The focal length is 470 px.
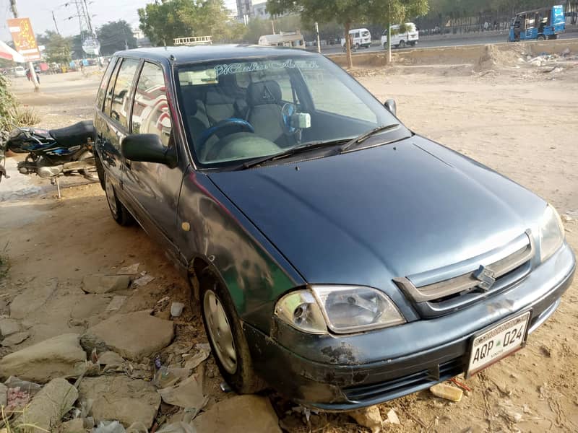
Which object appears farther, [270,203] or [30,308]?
[30,308]

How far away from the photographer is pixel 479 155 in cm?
700

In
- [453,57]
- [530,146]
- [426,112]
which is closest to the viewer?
[530,146]

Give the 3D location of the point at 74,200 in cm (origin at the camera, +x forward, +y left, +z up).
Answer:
(648, 296, 21)

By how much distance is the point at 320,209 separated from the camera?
2189mm

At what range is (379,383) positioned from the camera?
6.03 feet

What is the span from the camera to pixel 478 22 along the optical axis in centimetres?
4856

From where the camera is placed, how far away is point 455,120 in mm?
9805

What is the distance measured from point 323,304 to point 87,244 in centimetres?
378

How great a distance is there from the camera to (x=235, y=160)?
2678mm

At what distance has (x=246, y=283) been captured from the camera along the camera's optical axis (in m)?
2.04

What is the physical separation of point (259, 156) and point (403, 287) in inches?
48.2

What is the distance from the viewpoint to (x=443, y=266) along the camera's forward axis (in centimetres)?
191

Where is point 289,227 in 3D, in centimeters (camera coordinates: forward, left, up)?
(208, 0, -5)

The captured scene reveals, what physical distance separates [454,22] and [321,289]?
58321 mm

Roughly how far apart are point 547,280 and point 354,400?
1.07 m

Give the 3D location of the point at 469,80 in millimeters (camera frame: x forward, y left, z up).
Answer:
(17031, -6513, 4921)

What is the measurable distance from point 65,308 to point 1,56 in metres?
13.6

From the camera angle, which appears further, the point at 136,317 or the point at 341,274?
the point at 136,317

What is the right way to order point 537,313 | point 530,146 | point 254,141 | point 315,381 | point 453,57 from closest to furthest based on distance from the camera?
point 315,381 < point 537,313 < point 254,141 < point 530,146 < point 453,57

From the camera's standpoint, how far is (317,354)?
1771 mm

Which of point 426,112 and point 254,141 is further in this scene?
point 426,112

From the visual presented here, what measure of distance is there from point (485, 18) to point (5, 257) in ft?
176
